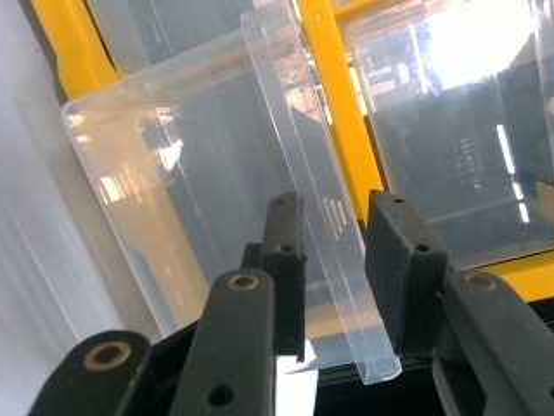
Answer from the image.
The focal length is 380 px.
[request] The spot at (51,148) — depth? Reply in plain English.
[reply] About 15.5 cm.
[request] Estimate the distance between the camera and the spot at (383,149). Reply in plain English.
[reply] Approximately 15.7 cm.
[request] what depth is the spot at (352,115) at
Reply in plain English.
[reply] About 14.6 cm.
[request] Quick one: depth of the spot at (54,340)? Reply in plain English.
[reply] 13.4 cm.
